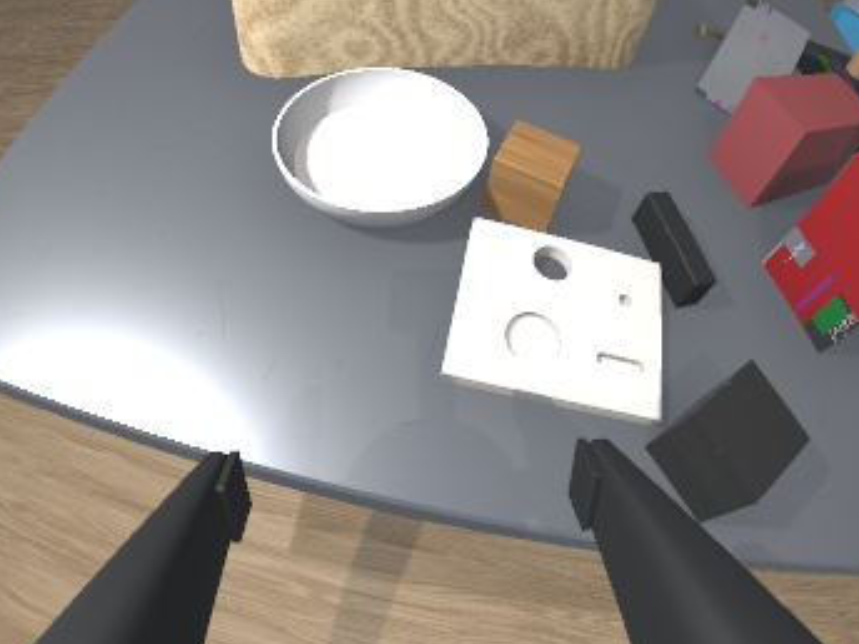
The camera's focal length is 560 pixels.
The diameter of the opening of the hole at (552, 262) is 2.0cm.
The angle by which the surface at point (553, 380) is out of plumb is 89 degrees.
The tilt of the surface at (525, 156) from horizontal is 1 degree.
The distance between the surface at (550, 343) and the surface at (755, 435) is 9.9cm.
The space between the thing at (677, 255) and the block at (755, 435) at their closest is 4.8cm.
